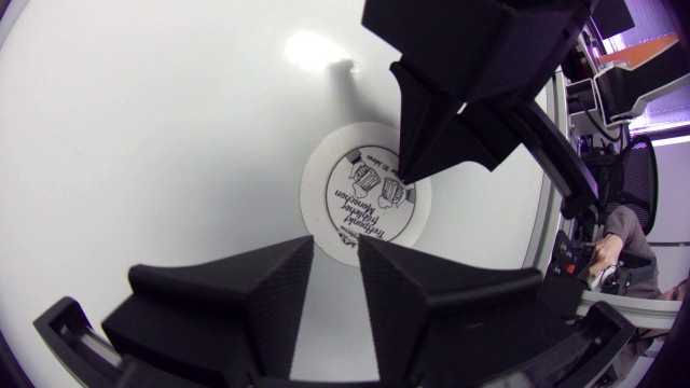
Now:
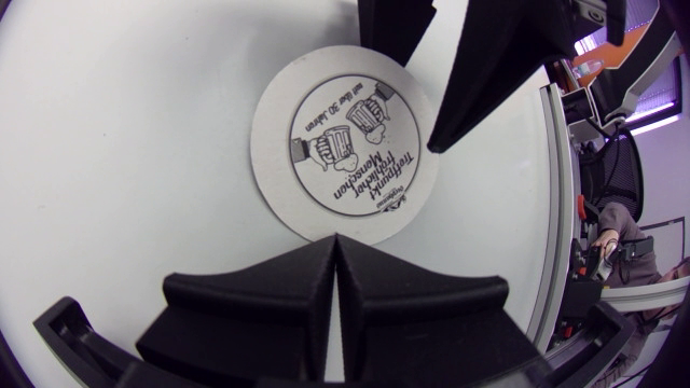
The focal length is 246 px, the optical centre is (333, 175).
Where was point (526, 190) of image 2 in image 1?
[508, 171]
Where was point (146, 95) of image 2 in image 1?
[163, 74]
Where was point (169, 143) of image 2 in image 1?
[179, 108]
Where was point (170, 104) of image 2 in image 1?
[181, 80]
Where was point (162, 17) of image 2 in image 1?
[175, 15]
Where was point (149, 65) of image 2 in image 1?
[166, 52]
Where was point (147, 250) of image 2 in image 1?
[156, 181]
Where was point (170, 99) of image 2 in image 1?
[181, 77]
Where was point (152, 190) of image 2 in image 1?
[164, 140]
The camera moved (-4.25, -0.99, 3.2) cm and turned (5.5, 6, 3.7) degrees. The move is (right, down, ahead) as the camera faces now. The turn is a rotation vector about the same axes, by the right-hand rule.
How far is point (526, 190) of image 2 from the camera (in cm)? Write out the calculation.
Same point in image 1: (508, 171)
Lens distortion: too large to triangulate
Depth by eye ≈ 20.7 cm
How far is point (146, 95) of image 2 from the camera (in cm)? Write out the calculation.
Same point in image 1: (163, 74)
Lens distortion: too large to triangulate
Depth by eye ≈ 9.2 cm
